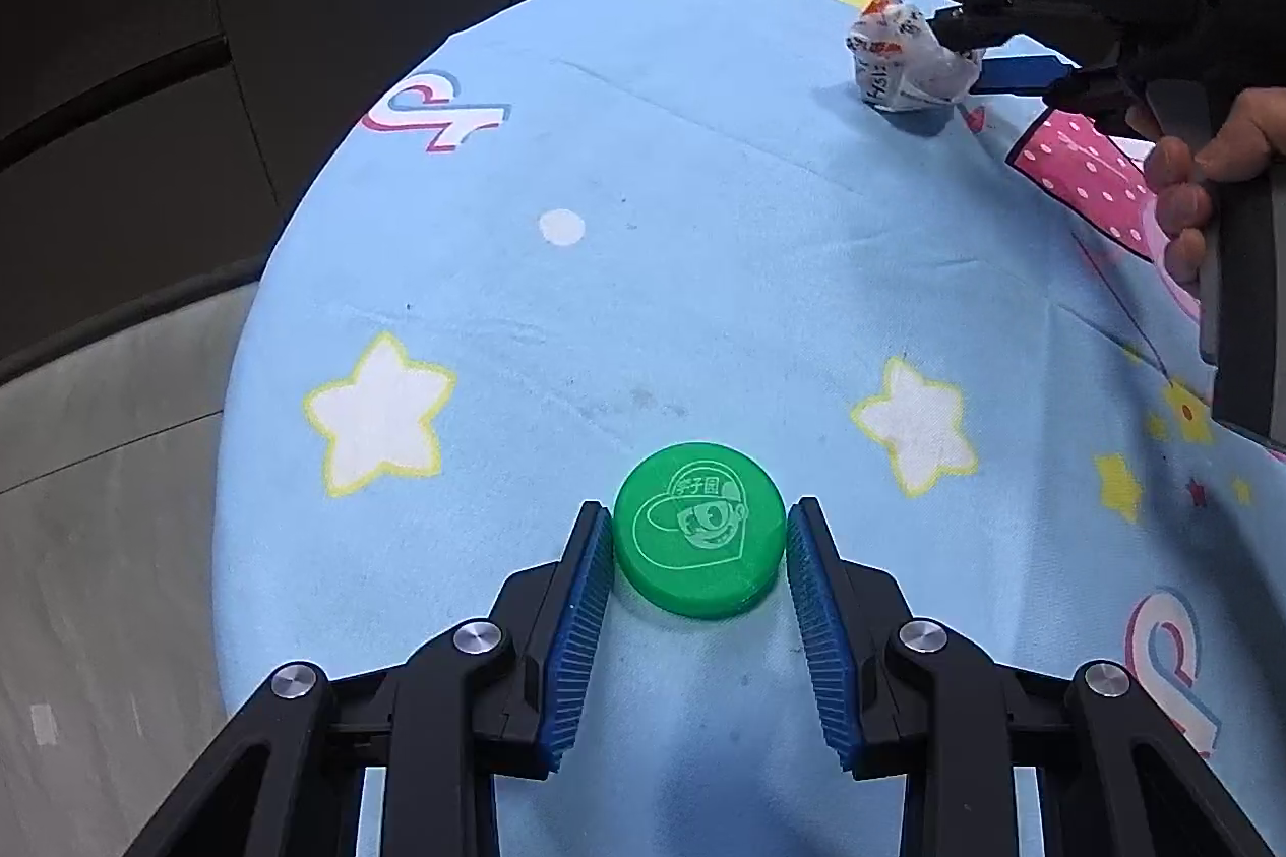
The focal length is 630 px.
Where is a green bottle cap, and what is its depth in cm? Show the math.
Position in the image: (700, 543)
Opposite edges: (698, 442), (698, 618)
Apparent size = 618 - 442 = 176 px
Real size ≈ 3.6 cm
Distance from the camera = focal length · real size / apparent size = 630 · 3.6 / 176 = 12.9 cm
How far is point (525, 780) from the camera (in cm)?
9.8
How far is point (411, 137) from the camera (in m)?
0.177
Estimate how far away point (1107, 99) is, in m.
0.199
